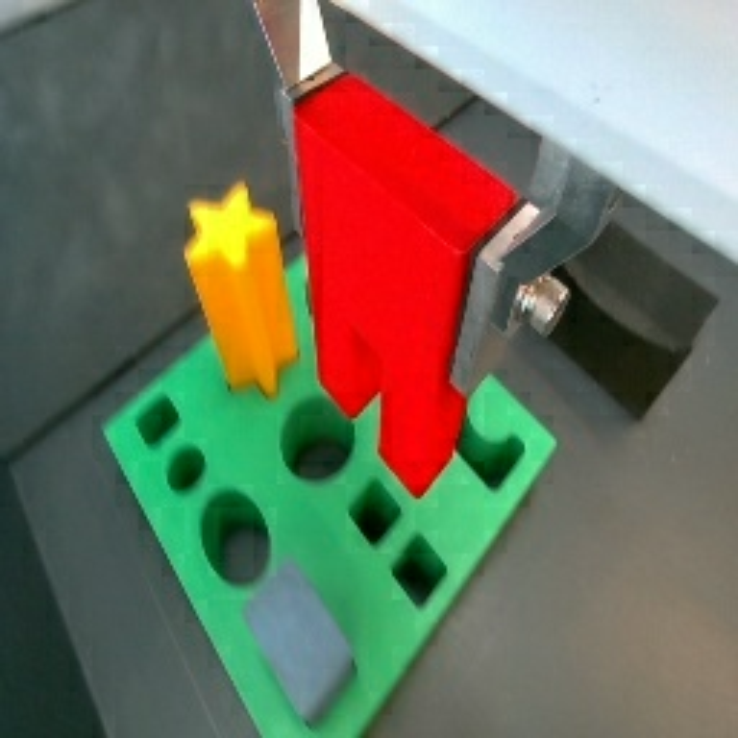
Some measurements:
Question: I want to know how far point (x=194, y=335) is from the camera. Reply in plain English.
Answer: Point (x=194, y=335) is at a depth of 42.0 centimeters.

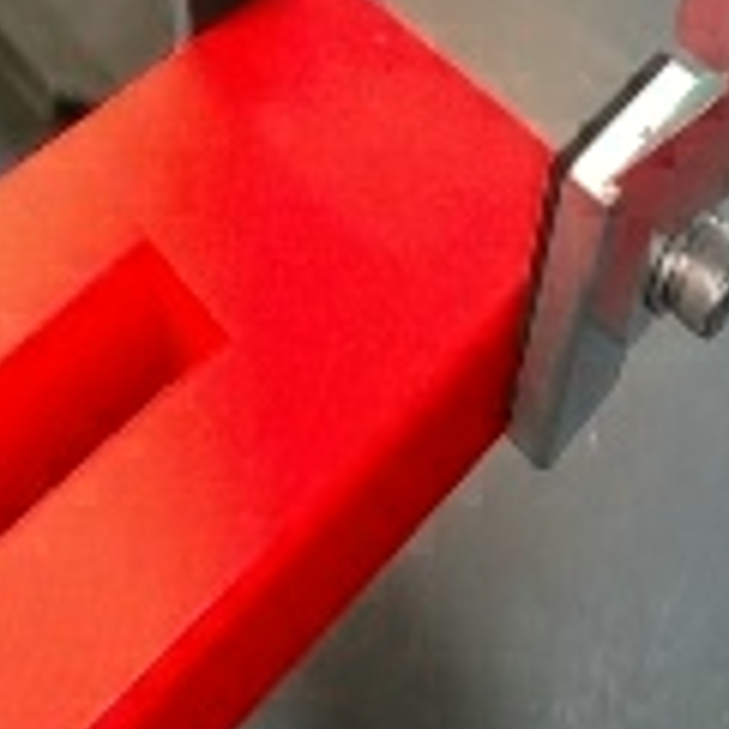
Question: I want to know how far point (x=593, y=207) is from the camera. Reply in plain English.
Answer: Point (x=593, y=207) is at a depth of 11.2 centimeters.

